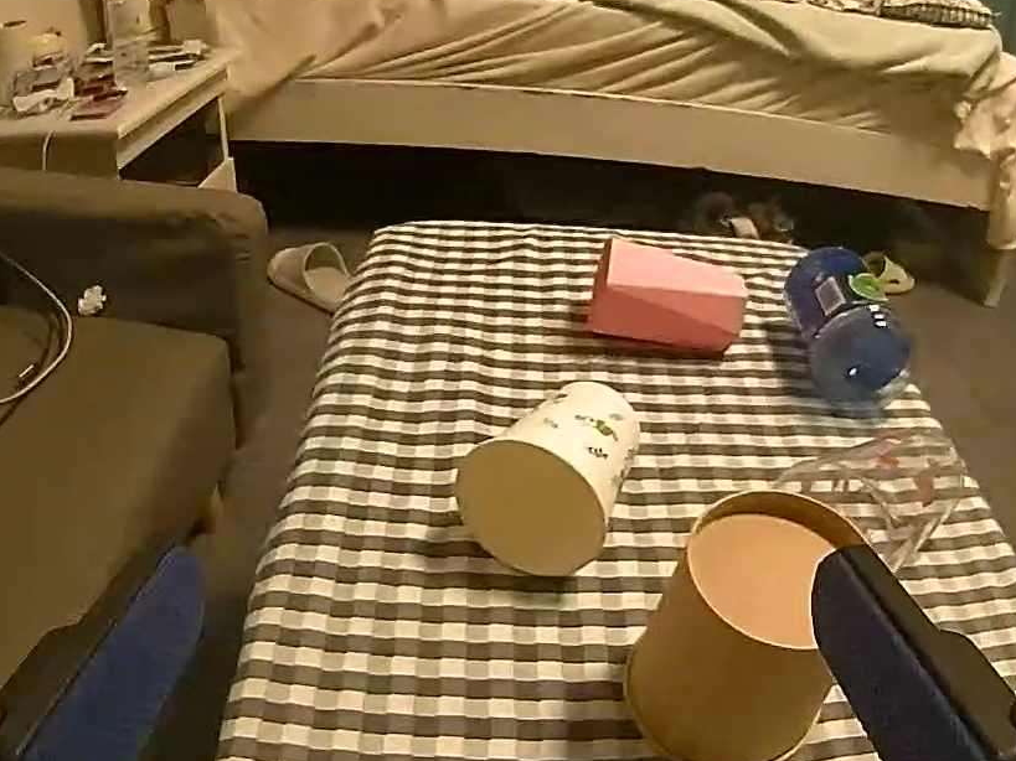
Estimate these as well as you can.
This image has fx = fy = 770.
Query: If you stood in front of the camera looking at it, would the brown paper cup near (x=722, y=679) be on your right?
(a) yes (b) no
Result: b
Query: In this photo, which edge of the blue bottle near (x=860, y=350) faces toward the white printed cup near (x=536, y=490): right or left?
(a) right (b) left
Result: b
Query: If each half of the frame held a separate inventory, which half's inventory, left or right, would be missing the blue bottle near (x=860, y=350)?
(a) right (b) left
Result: b
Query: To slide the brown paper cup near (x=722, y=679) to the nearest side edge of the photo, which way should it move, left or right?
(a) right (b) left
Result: a
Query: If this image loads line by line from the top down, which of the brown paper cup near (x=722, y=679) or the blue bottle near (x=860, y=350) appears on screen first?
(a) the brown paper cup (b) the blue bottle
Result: b
